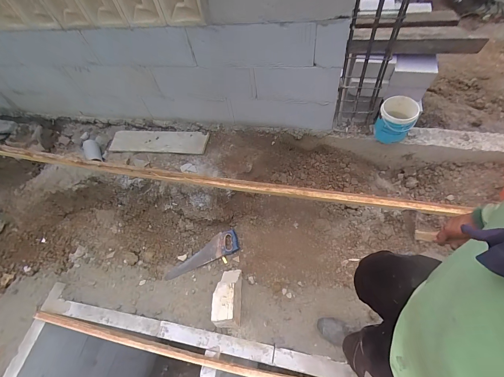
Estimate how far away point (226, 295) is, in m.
1.166
